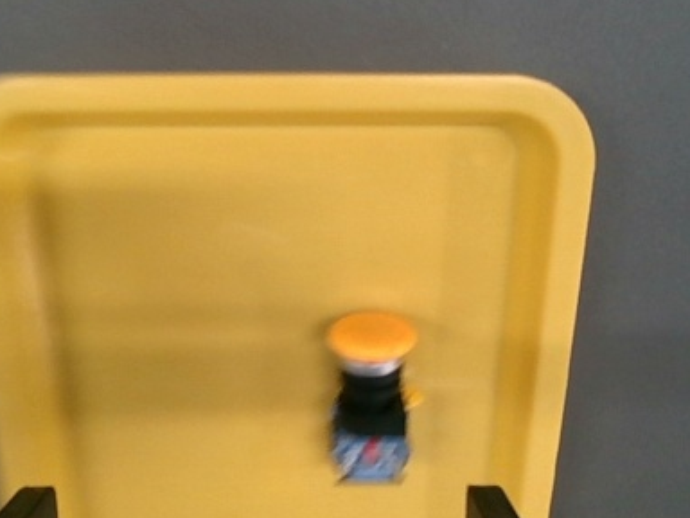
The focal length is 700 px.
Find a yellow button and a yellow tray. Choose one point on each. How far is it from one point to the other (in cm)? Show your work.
Yellow button: pixel (371, 335), depth ≈ 31.2 cm
Yellow tray: pixel (164, 236), depth ≈ 31.8 cm
Offset in the image plane ≈ 10.4 cm
Depth offset = 31.8 − 31.2 = 0.6 cm
Total distance = √(offset in the image plane² + depth offset²) = √(10.4² + 0.6²) = 10.4 cm
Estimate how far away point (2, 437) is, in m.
0.323
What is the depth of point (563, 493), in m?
0.362
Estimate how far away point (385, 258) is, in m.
0.320
